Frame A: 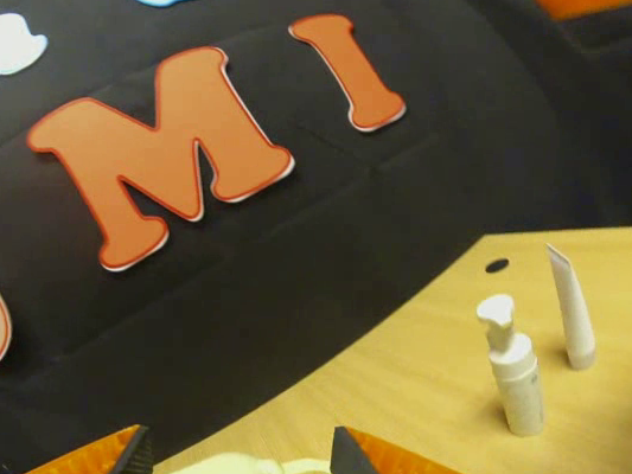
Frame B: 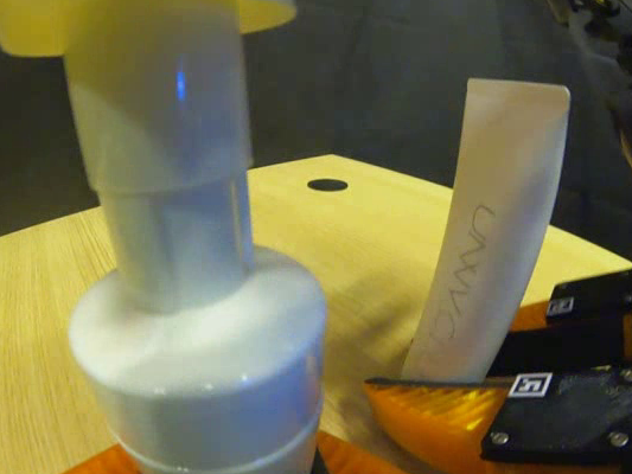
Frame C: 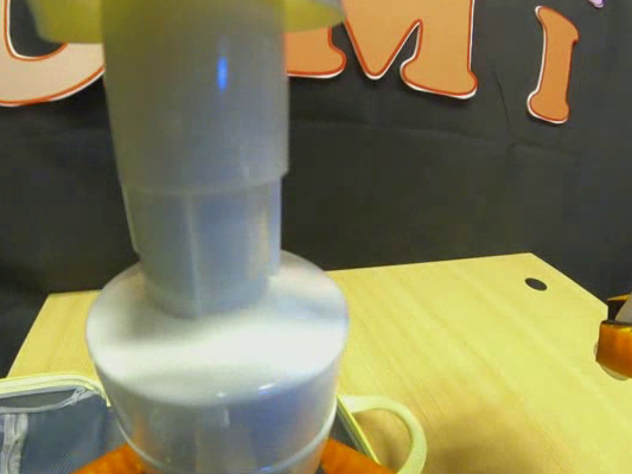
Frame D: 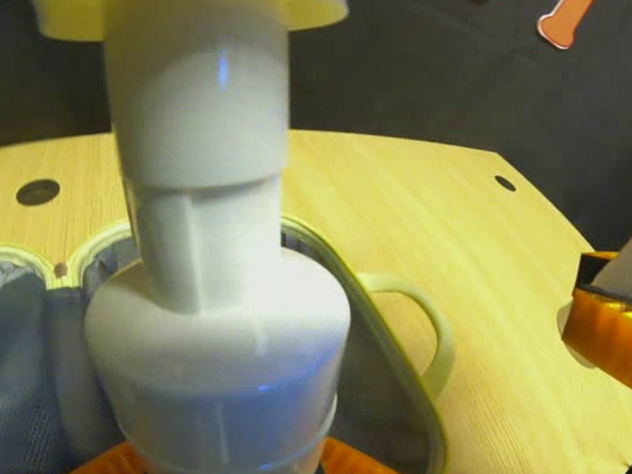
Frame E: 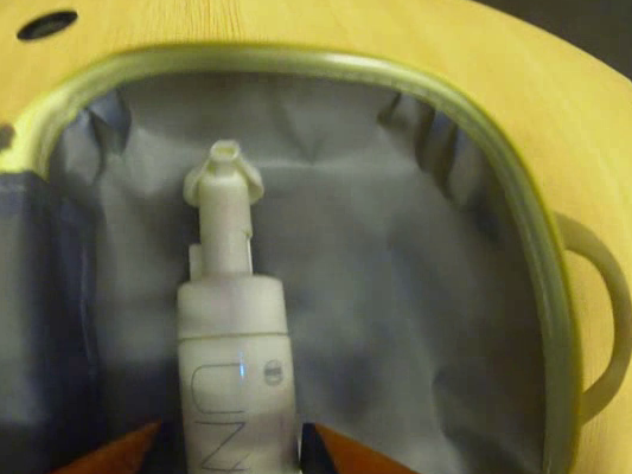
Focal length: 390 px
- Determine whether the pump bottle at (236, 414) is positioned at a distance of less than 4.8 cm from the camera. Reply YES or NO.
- NO
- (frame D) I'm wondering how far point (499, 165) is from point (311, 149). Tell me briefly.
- Just about 54.4 cm.
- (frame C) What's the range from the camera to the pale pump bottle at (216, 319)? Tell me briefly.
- I'd estimate 6.8 cm.
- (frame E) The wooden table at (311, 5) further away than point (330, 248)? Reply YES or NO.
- YES
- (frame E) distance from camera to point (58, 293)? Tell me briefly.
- I'd say 11.5 cm.
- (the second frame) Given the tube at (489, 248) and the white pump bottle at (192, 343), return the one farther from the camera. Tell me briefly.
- the tube
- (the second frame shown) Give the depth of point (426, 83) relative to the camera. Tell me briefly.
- 76.0 cm, roughly.
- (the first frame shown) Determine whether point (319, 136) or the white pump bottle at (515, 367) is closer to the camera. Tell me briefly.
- It's the white pump bottle at (515, 367).
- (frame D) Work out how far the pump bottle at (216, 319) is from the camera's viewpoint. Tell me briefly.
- Approximately 6.8 cm.
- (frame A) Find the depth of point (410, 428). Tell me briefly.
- It's 43.1 cm away.
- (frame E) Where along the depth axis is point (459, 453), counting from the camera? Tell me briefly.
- About 16.3 cm.
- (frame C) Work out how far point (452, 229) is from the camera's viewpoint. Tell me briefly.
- It's roughly 79.4 cm from the lens.
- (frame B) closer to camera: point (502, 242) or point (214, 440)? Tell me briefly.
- Going with point (214, 440).
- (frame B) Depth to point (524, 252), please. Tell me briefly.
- The depth is 13.5 cm.
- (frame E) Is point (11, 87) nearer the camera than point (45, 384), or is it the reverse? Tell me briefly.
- The closer one is point (45, 384).
